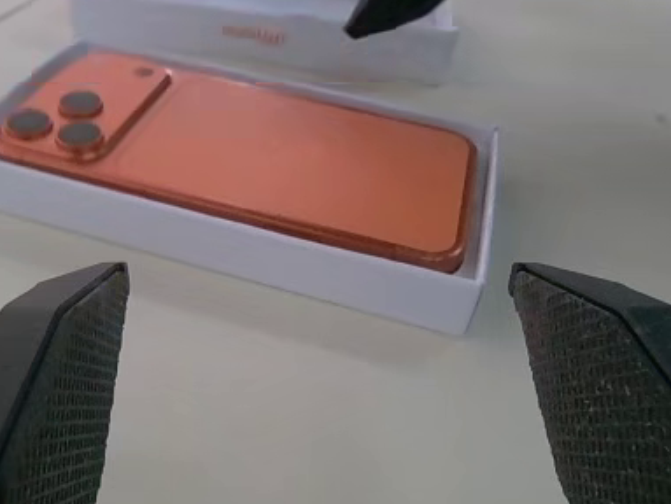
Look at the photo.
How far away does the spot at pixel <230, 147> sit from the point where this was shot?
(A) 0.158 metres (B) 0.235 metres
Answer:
B
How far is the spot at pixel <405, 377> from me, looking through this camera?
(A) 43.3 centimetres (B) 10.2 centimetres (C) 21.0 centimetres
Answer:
C
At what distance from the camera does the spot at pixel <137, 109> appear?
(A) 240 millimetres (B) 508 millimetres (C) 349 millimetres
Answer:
A
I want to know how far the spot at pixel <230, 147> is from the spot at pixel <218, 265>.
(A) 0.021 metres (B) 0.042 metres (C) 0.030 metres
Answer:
B
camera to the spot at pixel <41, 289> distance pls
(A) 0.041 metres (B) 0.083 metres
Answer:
B
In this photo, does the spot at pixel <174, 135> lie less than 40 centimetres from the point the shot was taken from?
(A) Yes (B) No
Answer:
A
